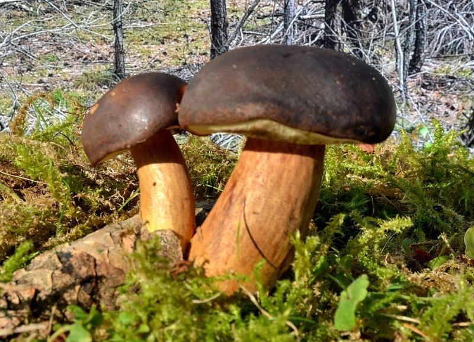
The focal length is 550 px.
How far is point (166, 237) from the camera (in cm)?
25.5
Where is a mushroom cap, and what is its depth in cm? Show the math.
Position in the image: (289, 96)
Opposite edges: (186, 91), (394, 102)
Apparent size = √((394 - 186)² + (102 - 91)²) = 208 px
Actual size ≈ 8.4 cm
Distance = focal length · actual size / apparent size = 550 · 8.4 / 208 = 22.2 cm
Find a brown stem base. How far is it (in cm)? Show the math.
Position in the image: (260, 212)
Opposite edges: (219, 285), (303, 146)
Apparent size = √((303 - 219)² + (285 - 146)²) = 162 px
Actual size ≈ 7.3 cm
Distance = focal length · actual size / apparent size = 550 · 7.3 / 162 = 24.8 cm
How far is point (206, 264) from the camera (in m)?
0.248
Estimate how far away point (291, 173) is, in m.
0.244
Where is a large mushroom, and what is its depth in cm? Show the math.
Position in the image: (276, 146)
Opposite edges: (220, 285), (321, 48)
Apparent size = √((321 - 220)² + (285 - 48)²) = 258 px
Actual size ≈ 10.8 cm
Distance = focal length · actual size / apparent size = 550 · 10.8 / 258 = 23.0 cm
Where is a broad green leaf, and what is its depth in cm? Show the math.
Position in the image: (350, 303)
Opposite edges: (339, 330), (364, 274)
Apparent size = √((364 - 339)² + (330 - 274)²) = 61 px
Actual size ≈ 2.6 cm
Distance = focal length · actual size / apparent size = 550 · 2.6 / 61 = 23.4 cm
